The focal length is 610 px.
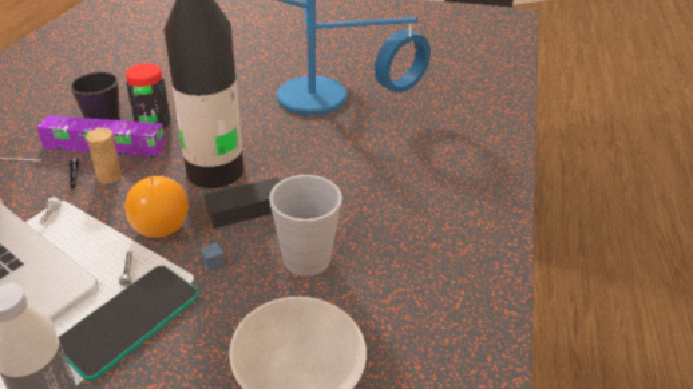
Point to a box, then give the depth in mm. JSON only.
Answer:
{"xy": [123, 133], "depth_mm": 906}

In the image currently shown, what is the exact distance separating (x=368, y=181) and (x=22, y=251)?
478 mm

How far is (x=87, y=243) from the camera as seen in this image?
77.4cm

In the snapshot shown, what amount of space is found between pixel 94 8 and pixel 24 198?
73.8cm

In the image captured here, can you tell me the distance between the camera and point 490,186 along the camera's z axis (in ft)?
2.940

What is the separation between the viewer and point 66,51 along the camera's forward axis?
121.6 centimetres

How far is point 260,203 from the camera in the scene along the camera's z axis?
2.670ft

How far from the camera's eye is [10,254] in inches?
28.94

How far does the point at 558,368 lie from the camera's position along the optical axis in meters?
1.701

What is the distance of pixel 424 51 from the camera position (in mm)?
982

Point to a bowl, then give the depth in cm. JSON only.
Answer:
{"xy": [297, 354], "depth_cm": 65.6}

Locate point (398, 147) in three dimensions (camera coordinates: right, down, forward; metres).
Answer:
(0.078, -0.075, 0.966)

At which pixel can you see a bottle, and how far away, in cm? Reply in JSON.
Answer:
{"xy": [204, 83], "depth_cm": 76.5}

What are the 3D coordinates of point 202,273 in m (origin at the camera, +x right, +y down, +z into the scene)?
(-0.177, 0.096, 0.745)

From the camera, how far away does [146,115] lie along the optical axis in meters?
0.952
